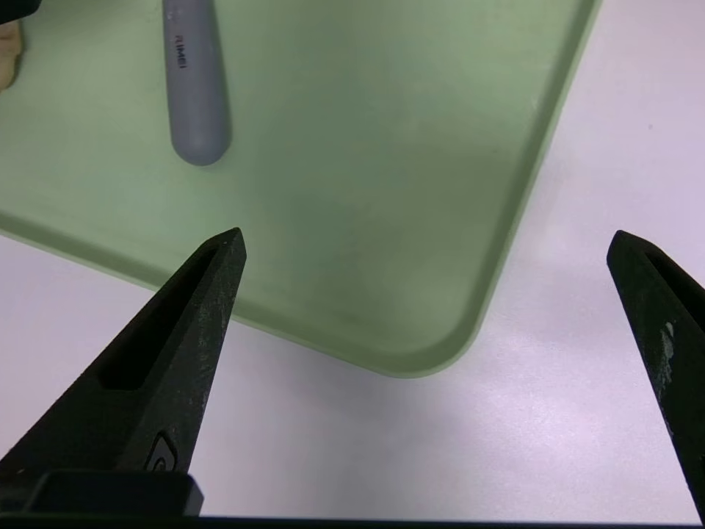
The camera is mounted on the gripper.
the spot at pixel x=647, y=499 camera distance	21.3 cm
distance the spot at pixel x=212, y=272 to the spot at pixel x=98, y=93	18.0 cm
estimated depth of the spot at pixel x=33, y=466	6.2 cm
farther item, the spot at pixel x=212, y=272 vs the spot at pixel x=378, y=366	The spot at pixel x=378, y=366
distance camera to the spot at pixel x=402, y=132	21.3 cm
